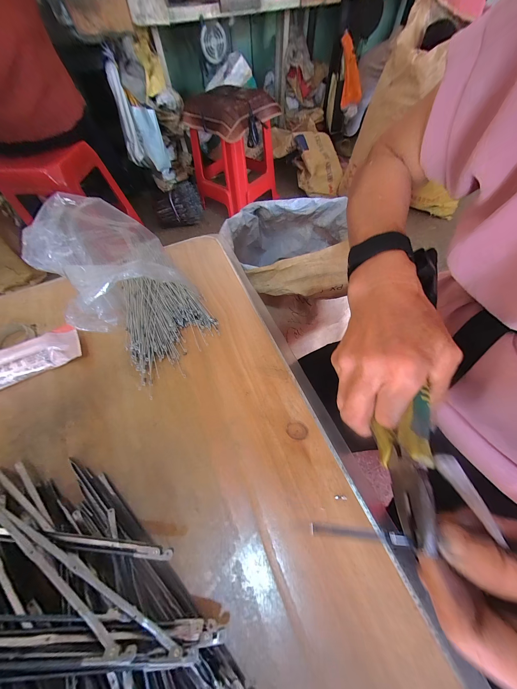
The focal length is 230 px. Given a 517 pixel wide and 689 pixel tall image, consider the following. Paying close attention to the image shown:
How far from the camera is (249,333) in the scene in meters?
0.28

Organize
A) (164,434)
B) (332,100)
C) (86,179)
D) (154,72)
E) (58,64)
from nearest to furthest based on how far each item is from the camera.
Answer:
1. (164,434)
2. (58,64)
3. (86,179)
4. (154,72)
5. (332,100)

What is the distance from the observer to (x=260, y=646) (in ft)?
0.52

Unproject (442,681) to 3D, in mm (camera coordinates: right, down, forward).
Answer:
(120, 220, 148)

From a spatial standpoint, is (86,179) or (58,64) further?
(86,179)

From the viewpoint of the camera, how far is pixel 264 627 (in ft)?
0.53

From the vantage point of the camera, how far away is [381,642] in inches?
6.20

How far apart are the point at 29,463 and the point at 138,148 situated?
1.72m

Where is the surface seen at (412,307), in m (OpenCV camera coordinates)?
(0.123, -0.029, 0.181)

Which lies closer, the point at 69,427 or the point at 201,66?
the point at 69,427

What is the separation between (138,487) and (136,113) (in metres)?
1.77

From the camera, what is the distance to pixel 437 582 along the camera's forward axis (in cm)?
12.0

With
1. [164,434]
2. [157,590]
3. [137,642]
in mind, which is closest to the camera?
[137,642]

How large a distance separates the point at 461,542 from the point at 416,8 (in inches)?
68.93

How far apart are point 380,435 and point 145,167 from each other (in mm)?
1958

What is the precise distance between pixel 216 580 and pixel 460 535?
0.561 feet

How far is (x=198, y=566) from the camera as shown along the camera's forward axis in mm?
180

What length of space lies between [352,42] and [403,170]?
212.5 centimetres

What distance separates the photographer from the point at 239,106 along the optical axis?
1.08 m

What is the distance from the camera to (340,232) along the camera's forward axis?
0.58 metres

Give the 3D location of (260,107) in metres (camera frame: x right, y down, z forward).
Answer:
(0.011, -1.210, 1.151)

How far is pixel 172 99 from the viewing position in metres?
1.30
